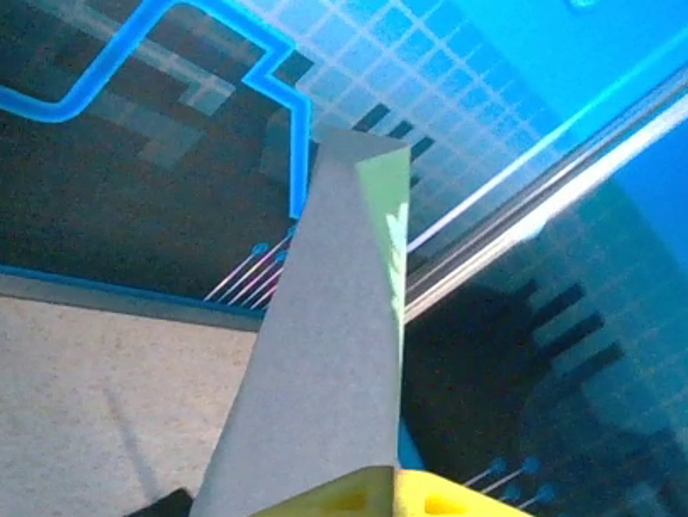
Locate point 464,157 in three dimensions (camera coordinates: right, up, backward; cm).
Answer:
(13.5, 11.3, -73.2)

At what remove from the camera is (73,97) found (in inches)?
18.87

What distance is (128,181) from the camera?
565mm

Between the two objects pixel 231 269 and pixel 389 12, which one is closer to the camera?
pixel 389 12

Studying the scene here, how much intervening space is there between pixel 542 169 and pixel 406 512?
2.605 ft

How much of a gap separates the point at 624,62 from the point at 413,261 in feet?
1.162

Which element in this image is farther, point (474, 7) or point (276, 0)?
point (474, 7)

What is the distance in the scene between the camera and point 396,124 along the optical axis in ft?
2.113

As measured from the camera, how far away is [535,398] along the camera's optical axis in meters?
0.812

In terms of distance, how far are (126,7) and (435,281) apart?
560 millimetres

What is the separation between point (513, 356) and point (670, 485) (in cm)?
23.3

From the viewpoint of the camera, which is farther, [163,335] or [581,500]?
[581,500]

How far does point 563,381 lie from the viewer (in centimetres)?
79.5

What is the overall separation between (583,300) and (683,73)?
0.948ft

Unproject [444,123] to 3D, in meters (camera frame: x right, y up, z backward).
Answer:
(0.103, 0.137, -0.670)

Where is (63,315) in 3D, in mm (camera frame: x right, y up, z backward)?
(-240, -49, -581)

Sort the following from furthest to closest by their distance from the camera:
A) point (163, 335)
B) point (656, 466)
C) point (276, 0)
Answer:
1. point (656, 466)
2. point (163, 335)
3. point (276, 0)

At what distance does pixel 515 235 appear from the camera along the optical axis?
0.854 m

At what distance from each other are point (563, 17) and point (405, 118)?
17.4 centimetres

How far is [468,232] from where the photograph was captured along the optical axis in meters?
0.871

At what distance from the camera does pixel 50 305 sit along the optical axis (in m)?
0.578

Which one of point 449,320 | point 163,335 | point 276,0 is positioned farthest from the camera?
point 449,320

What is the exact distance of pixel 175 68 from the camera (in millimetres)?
494
